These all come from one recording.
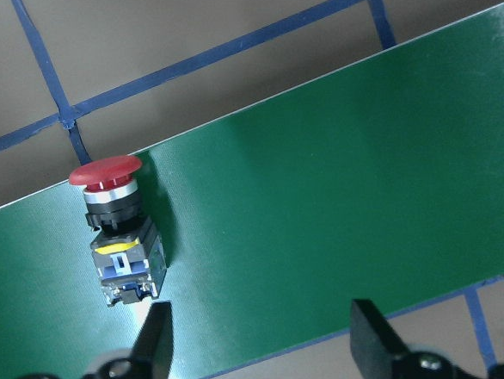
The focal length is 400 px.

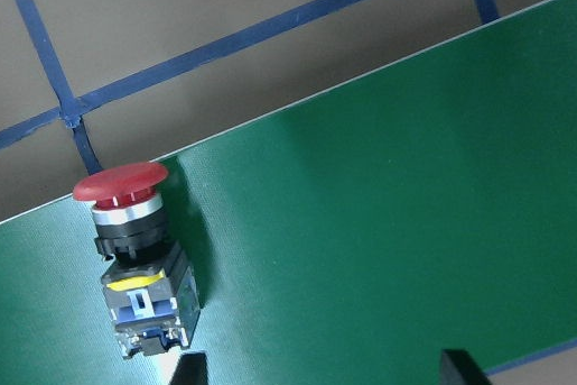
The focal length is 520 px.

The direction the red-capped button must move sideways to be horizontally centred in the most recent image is right.
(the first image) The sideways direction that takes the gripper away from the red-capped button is right.
